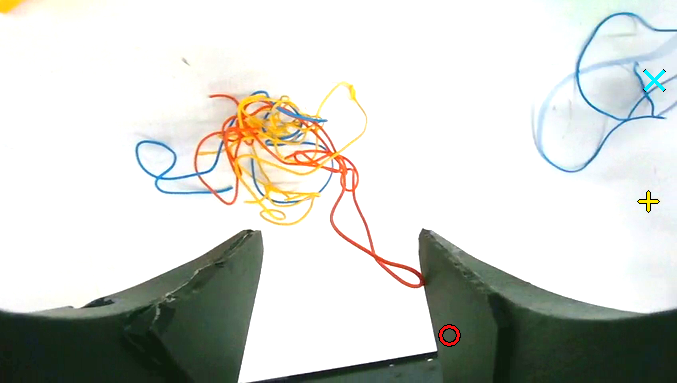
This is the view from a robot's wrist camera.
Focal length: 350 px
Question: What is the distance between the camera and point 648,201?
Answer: About 34.3 cm

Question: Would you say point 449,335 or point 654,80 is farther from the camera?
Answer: Point 654,80

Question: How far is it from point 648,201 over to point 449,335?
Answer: About 36.3 cm

